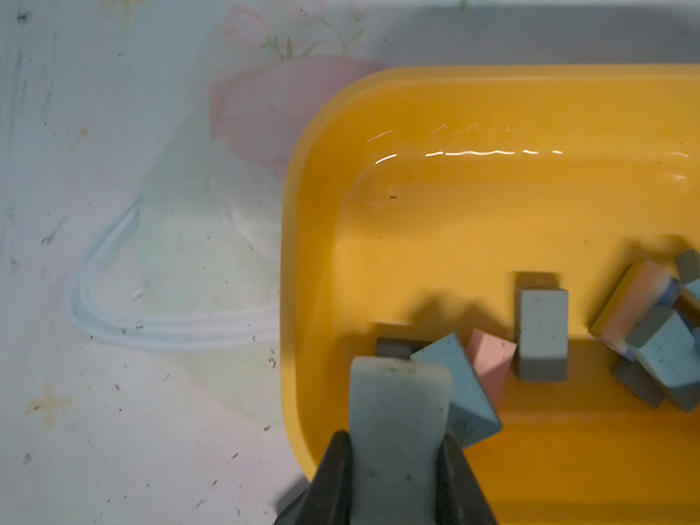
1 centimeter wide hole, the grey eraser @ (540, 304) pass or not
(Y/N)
N
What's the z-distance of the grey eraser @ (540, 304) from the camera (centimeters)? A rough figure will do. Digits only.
18
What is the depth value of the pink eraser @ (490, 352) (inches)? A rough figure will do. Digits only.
7
